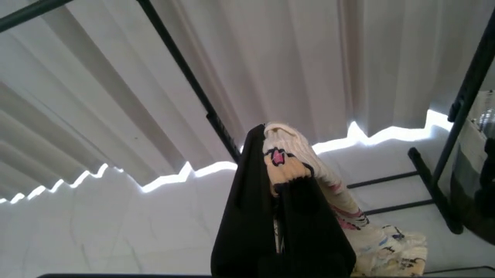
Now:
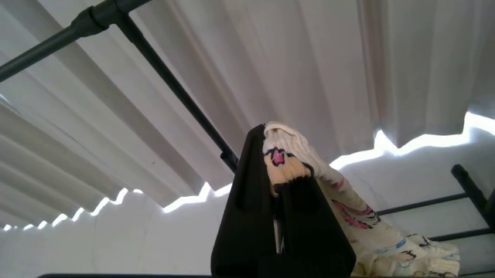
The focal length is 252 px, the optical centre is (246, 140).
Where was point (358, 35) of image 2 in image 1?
[338, 28]
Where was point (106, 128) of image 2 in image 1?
[96, 98]
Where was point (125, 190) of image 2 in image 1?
[106, 165]
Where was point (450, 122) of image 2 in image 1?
[414, 117]
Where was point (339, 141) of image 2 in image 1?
[316, 129]
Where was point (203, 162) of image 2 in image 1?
[187, 140]
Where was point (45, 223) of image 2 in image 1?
[21, 196]
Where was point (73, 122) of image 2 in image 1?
[63, 89]
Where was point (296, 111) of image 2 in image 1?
[279, 95]
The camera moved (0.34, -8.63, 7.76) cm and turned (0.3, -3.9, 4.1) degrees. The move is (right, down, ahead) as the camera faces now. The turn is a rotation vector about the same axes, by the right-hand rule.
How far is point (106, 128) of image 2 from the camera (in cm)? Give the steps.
Same point in image 1: (96, 98)
Lens distortion: small
Corrected for the turn = (96, 98) rotated by (-0.3, 3.9, -4.1) degrees = (116, 111)
Parallax in y = 111 - 128 = -17 px
Pixels from centre = 111 - 140 = -29 px
Depth = (focal length * move down - pixels from centre * move ahead) / parallax = (252 * (-8.63) - (-29) * 7.76) / (-17) = (-2174.76 - (-225.04)) / (-17) = -1949.72 / (-17) = 114.7 cm
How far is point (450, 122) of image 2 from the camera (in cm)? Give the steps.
Same point in image 1: (414, 117)
Lens distortion: small
Corrected for the turn = (414, 117) rotated by (-0.3, 3.9, -4.1) degrees = (438, 104)
Parallax in y = 104 - 122 = -18 px
Pixels from centre = 104 - 140 = -36 px
Depth = (focal length * move down - pixels from centre * move ahead) / parallax = (252 * (-8.63) - (-36) * 7.76) / (-18) = (-2174.76 - (-279.36)) / (-18) = -1895.4 / (-18) = 105.3 cm
